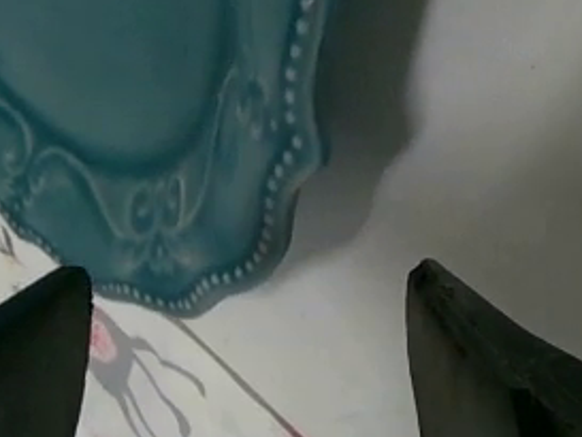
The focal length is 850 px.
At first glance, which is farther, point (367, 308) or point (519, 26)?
point (367, 308)

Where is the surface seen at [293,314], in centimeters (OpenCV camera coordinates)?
(0.0, 2.4, 21.8)

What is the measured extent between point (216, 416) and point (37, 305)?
0.545ft

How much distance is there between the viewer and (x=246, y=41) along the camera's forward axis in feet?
0.472

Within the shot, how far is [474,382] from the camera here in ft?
0.319

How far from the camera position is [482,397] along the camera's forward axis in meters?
0.093

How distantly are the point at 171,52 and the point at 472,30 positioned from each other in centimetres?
7.0

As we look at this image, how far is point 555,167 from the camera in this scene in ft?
0.462

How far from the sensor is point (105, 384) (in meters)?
0.332

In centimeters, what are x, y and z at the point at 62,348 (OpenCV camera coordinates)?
(-3.4, 1.9, 12.7)

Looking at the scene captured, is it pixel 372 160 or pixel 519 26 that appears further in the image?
pixel 372 160

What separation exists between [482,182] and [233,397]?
0.136 meters

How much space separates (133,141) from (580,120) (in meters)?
0.114

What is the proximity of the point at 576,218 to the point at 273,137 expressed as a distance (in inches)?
2.09

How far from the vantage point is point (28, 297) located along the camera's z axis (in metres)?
0.125

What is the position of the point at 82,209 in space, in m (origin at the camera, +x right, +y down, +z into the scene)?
(-0.057, -0.002, 0.231)

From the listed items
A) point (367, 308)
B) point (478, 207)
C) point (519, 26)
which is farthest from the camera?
point (367, 308)

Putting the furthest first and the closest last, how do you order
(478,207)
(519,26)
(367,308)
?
(367,308) > (478,207) > (519,26)

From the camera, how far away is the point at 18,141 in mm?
244

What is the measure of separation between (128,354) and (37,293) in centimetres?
17.8

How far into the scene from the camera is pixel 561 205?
0.144m

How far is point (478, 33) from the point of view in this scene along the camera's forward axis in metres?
0.137
